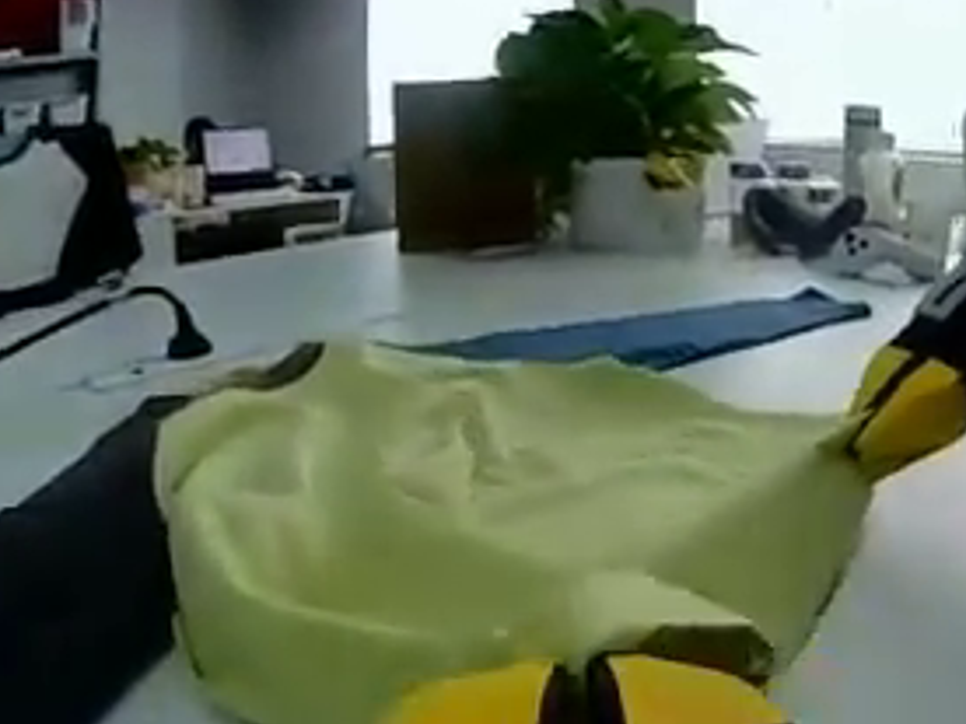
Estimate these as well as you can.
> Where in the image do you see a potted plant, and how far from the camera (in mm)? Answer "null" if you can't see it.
(x=628, y=103), 949 millimetres
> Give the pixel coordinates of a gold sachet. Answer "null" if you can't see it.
null
